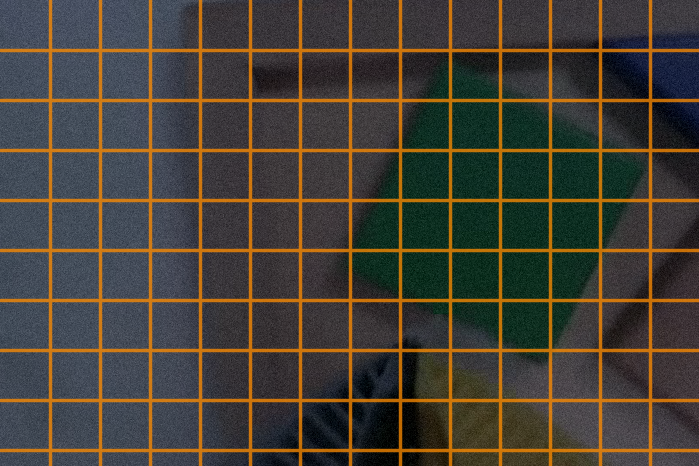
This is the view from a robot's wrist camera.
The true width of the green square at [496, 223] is four centimetres.
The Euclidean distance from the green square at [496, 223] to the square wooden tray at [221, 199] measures four centimetres.
